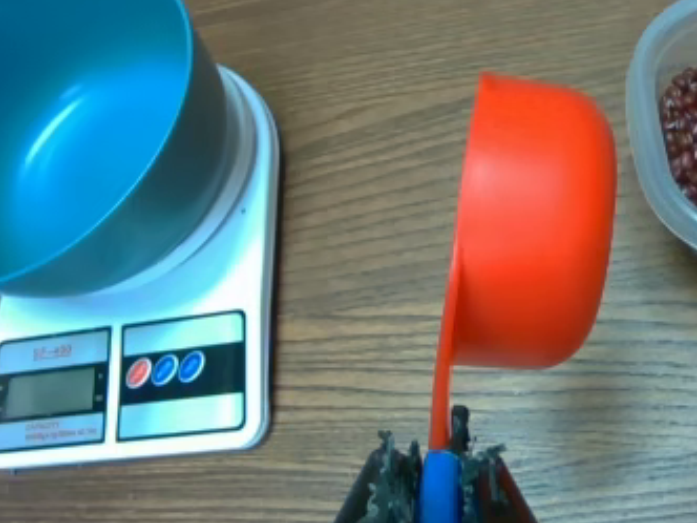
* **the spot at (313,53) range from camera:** 409 mm.
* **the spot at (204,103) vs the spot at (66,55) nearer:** The spot at (204,103).
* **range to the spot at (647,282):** 288 mm.
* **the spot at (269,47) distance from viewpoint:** 423 mm.
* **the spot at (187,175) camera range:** 302 mm.
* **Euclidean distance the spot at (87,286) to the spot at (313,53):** 188 mm.
